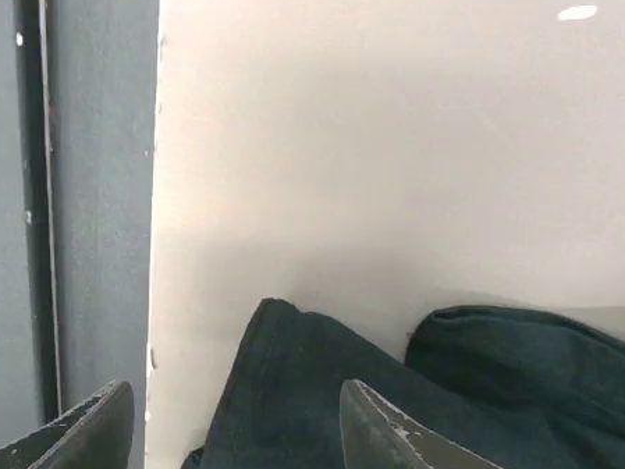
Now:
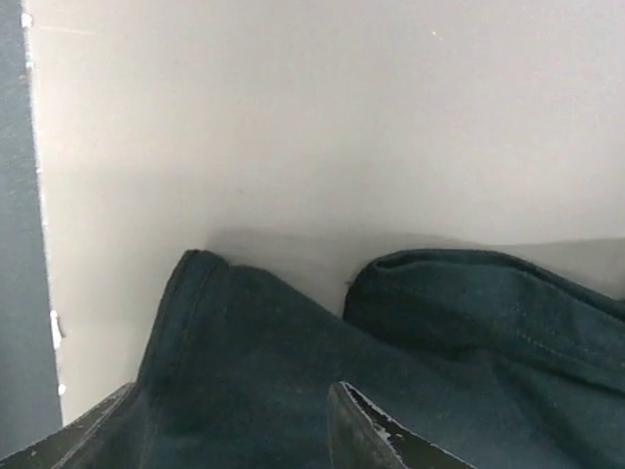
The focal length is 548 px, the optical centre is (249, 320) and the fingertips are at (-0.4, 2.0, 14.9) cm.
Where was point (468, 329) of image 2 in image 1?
[525, 385]
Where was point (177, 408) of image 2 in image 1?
[250, 440]
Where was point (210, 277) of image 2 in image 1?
[285, 321]
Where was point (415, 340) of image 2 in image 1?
[473, 390]
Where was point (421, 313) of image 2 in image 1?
[479, 365]
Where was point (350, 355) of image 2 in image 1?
[409, 394]
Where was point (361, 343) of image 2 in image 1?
[420, 385]
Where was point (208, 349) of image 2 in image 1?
[281, 386]
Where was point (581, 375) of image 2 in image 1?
out of view
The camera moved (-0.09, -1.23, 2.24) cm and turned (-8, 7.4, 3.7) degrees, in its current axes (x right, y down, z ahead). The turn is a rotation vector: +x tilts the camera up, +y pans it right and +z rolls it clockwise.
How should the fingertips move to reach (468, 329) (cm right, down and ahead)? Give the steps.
Same point in image 1: (525, 385)
Lens distortion: small
Without the rotation = (525, 385) rotated by (8, -7.4, -3.7) degrees = (441, 292)
Disparity in y = 292 − 329 = -37 px
Pixels from centre = 292 − 320 = -28 px
Depth = (focal length × move down − pixels from centre × move ahead) ÷ disparity = (548 × (-1.23) − (-28) × 2.24) ÷ (-37) = (-674.04 − (-62.72)) ÷ (-37) = -611.32 ÷ (-37) = 16.5 cm
Right of the camera = (x − centre x) × depth ÷ focal length = (468 − 249) × 16.5 ÷ 548 = 6.6 cm
Down from the camera = (y − centre y) × depth ÷ focal length = (329 − 320) × 16.5 ÷ 548 = 0.3 cm
From the fingertips = (right, down, depth) − fingertips = (6.6, 0.3, 16.5) − (-0.4, 2.0, 14.9) = (7.0, -1.7, 1.6) cm
Would the fingertips close on that exact spot? no
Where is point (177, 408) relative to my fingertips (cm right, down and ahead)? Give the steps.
Same point in image 1: (250, 440)
Lens distortion: small
Without the rotation = (250, 440) rotated by (8, -7.4, -3.7) degrees = (185, 364)
Disparity in y = 364 − 408 = -44 px
Pixels from centre = 364 − 320 = 44 px
Depth = (focal length × move down − pixels from centre × move ahead) ÷ disparity = (548 × (-1.23) − 44 × 2.24) ÷ (-44) = (-674.04 − 98.56) ÷ (-44) = -772.6 ÷ (-44) = 17.6 cm
Right of the camera = (x − centre x) × depth ÷ focal length = (177 − 249) × 17.6 ÷ 548 = -2.3 cm
Down from the camera = (y − centre y) × depth ÷ focal length = (408 − 320) × 17.6 ÷ 548 = 2.8 cm
From the fingertips = (right, down, depth) − fingertips = (-2.3, 2.8, 17.6) − (-0.4, 2.0, 14.9) = (-1.9, 0.8, 2.7) cm
Would the fingertips close on that exact spot? no
